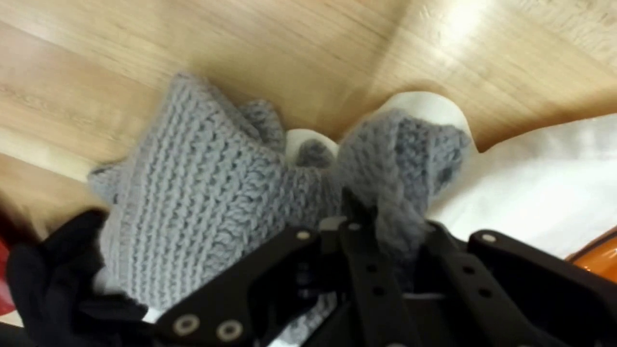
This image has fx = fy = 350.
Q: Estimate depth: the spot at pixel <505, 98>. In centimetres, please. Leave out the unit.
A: 19.8
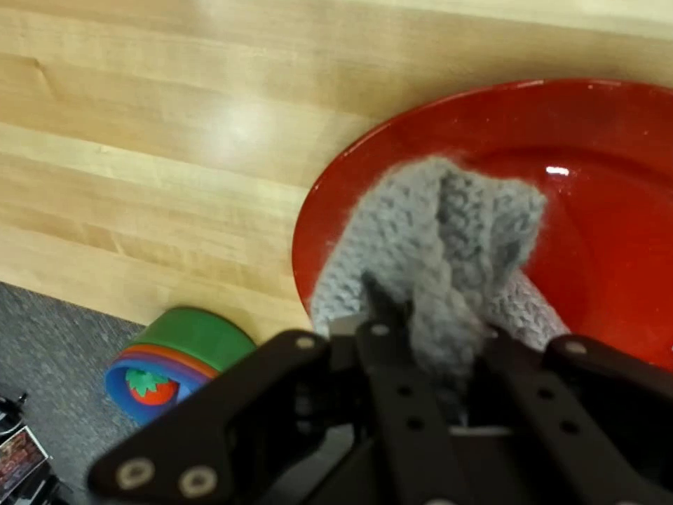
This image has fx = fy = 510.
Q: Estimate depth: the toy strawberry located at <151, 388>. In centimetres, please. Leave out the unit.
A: 39.7
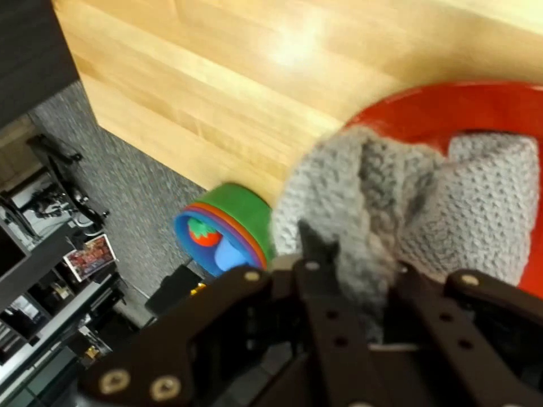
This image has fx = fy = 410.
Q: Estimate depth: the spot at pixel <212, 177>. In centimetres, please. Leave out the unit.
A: 50.5
